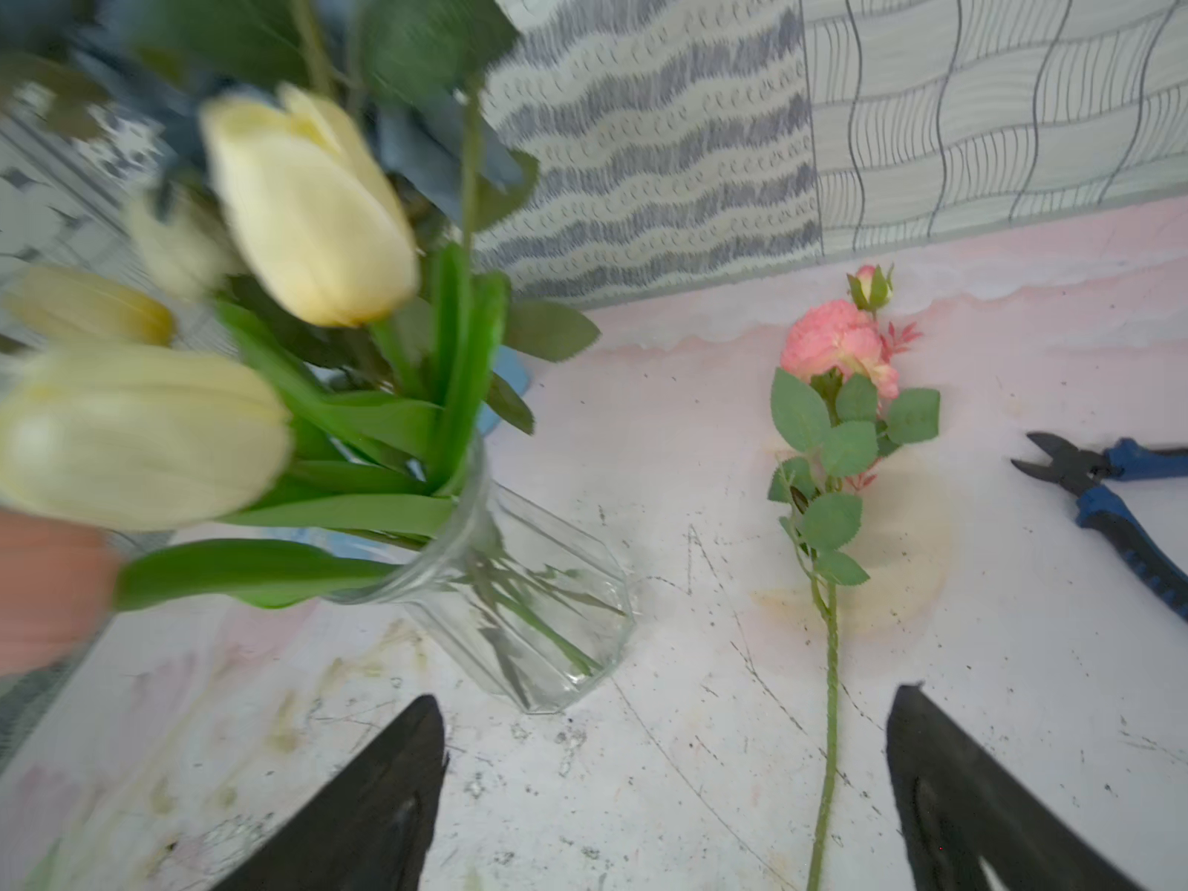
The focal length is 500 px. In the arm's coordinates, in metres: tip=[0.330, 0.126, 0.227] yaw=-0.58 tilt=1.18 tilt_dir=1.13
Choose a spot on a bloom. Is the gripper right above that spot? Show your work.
Bloom: at (315, 220)
Where the gripper would land: (791, 826)
Offset right in the image ≈ -0.051 m
Offset up in the image ≈ 0.072 m
Image right, in the arm's axes = (cos(yaw), sin(yaw)) = (cos(-0.58), sin(-0.58)) = (0.836, -0.548)
Image up, in the arm's axes = (-sin(yaw), cos(yaw)) = (0.548, 0.836)
Move = offset right · image right + offset up · image up = -0.051 · (0.836, -0.548) + 0.072 · (0.548, 0.836) = (-0.003, 0.088) m
Target = tip + move = (0.330, 0.126) + (-0.003, 0.088) = (0.327, 0.214) m
Distance to move = √((-0.003)² + 0.088²) = 0.088 m
Lined up (within 0.02 m)? 0.088 ≥ 0.02, so no
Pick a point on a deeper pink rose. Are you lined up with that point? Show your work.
Deeper pink rose: at (831, 338)
Where the gripper would land: (791, 826)
Offset right in the image ≈ 0.072 m
Offset up in the image ≈ 0.236 m
Image right, in the arm's axes = (cos(yaw), sin(yaw)) = (cos(-0.58), sin(-0.58)) = (0.836, -0.548)
Image up, in the arm's axes = (-sin(yaw), cos(yaw)) = (0.548, 0.836)
Move = offset right · image right + offset up · image up = 0.072 · (0.836, -0.548) + 0.236 · (0.548, 0.836) = (0.190, 0.158) m
Target = tip + move = (0.330, 0.126) + (0.190, 0.158) = (0.520, 0.284) m
Distance to move = √(0.190² + 0.158²) = 0.247 m
Lined up (within 0.02 m)? 0.247 ≥ 0.02, so no
